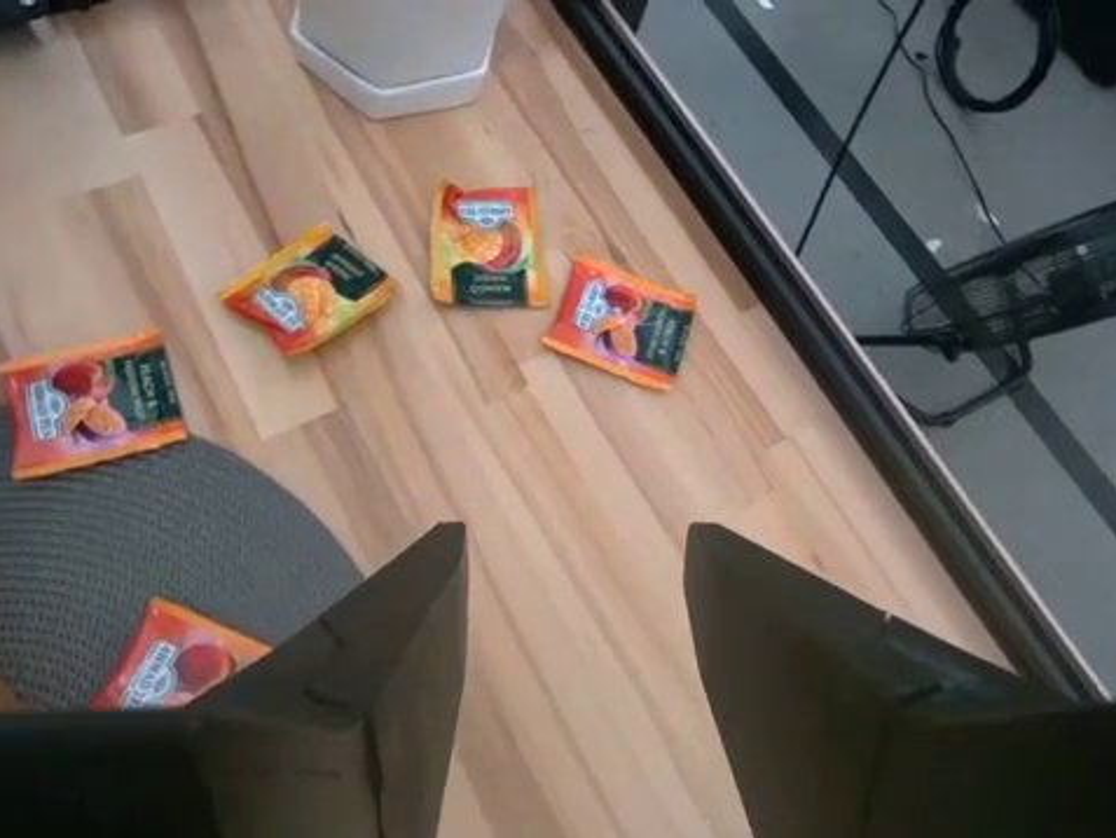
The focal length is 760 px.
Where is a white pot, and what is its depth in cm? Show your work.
Position in the image: (396, 55)
Endpoints: (300, 59), (487, 59)
Apparent size = 487 - 300 = 187 px
True size ≈ 11.4 cm
Depth = focal length * true size / apparent size = 760 * 11.4 / 187 = 46.3 cm
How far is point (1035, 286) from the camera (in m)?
1.186
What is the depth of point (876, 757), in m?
0.062
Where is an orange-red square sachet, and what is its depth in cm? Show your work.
Position in the image: (625, 317)
Endpoints: (562, 301), (685, 347)
Apparent size = sqrt((685 - 562)^2 + (347 - 301)^2) = 131 px
True size ≈ 7.4 cm
Depth = focal length * true size / apparent size = 760 * 7.4 / 131 = 42.9 cm
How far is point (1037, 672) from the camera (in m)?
0.387
